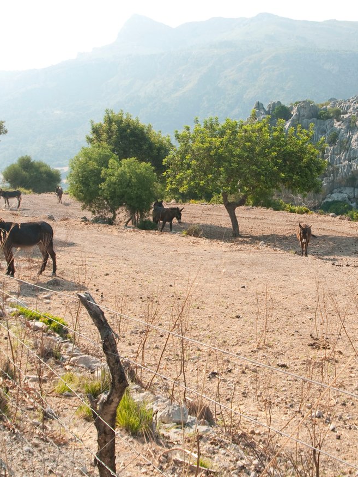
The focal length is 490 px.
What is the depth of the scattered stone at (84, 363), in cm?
607.8
